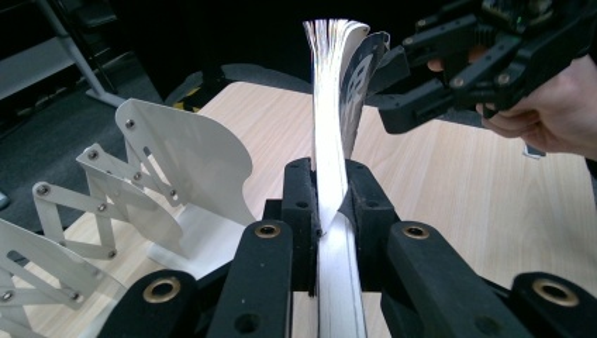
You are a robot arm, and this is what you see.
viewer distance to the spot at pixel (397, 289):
7.1 centimetres
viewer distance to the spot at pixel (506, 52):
16.9 centimetres
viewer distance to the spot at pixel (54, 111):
187.5 centimetres
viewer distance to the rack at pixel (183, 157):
33.3 centimetres
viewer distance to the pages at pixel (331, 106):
12.6 centimetres
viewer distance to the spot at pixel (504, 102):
16.6 centimetres
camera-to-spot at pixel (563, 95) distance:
19.2 centimetres
